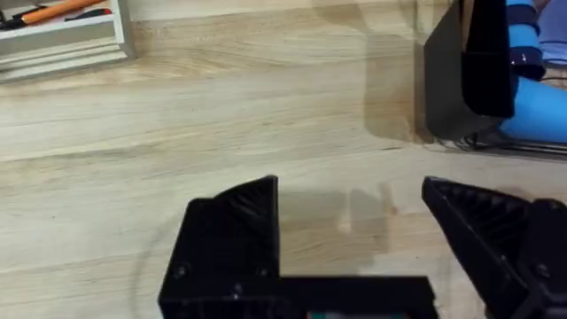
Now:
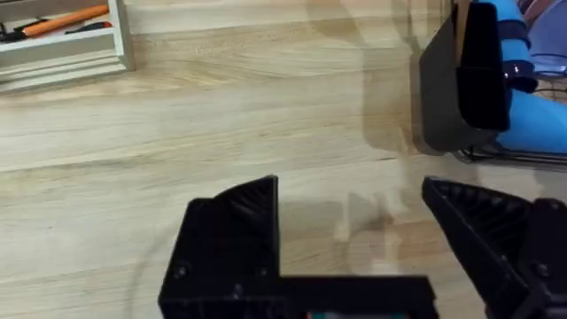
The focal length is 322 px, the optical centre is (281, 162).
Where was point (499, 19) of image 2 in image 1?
[507, 3]
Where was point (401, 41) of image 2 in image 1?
[407, 27]
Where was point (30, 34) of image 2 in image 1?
[29, 21]
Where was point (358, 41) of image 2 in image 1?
[363, 27]
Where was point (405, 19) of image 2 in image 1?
[411, 4]
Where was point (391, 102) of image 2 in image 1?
[395, 90]
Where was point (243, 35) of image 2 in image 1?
[245, 23]
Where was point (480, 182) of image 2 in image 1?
[483, 172]
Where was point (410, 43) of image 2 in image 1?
[415, 30]
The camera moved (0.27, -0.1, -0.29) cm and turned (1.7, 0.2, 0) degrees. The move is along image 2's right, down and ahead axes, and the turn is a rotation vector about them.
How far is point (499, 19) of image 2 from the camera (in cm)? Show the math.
In image 1: (507, 3)
Lens distortion: small
Corrected for the turn = (507, 3) rotated by (-1.7, -0.2, 0) degrees = (502, 15)
Parallax in y = 15 - 19 = -4 px, too small to triangulate
Estimated depth ~ 42.0 cm
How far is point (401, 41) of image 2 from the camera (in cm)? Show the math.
In image 1: (407, 27)
Lens distortion: small
Corrected for the turn = (407, 27) rotated by (-1.7, -0.2, 0) degrees = (404, 38)
Parallax in x = 404 - 401 = 3 px, too small to triangulate
Estimated depth ~ 50.9 cm
